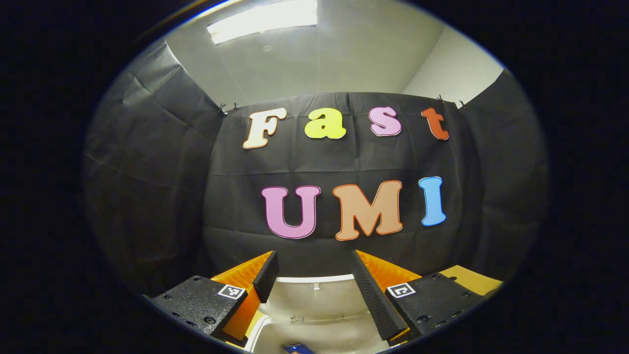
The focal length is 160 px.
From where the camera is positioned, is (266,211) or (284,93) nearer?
(266,211)

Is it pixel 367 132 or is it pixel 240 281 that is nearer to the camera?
pixel 240 281

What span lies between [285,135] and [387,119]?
0.590m

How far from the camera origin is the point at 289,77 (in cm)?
153.0

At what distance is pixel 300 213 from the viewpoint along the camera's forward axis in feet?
2.332

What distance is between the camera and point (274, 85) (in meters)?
1.618

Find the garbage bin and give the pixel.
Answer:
(265, 339)

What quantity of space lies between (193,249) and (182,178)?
1.414ft

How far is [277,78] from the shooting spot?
151.8cm

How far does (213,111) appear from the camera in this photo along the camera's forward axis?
73.2 cm

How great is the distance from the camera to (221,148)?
818 millimetres

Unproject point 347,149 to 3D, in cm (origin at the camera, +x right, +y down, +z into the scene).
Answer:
(16.5, -16.3, 75.2)

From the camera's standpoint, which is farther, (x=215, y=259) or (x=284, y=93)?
(x=284, y=93)

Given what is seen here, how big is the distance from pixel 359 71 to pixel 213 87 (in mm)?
1907

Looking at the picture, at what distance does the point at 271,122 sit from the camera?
0.833 metres

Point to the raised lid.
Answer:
(314, 295)

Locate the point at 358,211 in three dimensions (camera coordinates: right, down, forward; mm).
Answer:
(205, 172, 675)

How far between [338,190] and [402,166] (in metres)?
0.352

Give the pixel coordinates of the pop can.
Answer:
(299, 349)

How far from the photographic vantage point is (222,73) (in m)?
1.215
